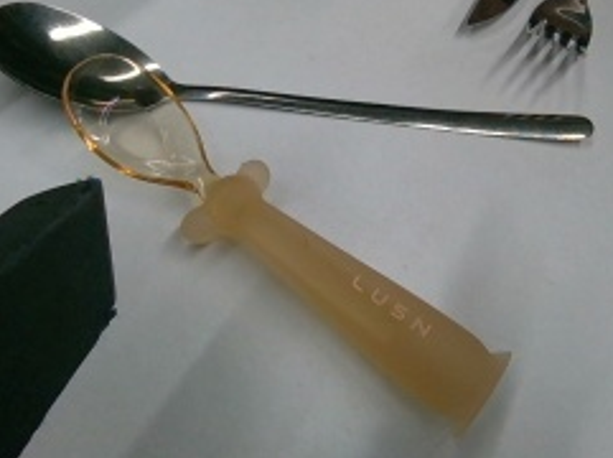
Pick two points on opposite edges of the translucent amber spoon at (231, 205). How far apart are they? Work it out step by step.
Actual span ≈ 12.9 cm
Edge pixels: (69, 77), (482, 404)
Span in the image = √((482 − 69)² + (404 − 77)²) = 527 px
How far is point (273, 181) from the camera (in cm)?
15.5
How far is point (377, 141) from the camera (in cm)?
17.1
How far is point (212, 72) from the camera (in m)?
0.18
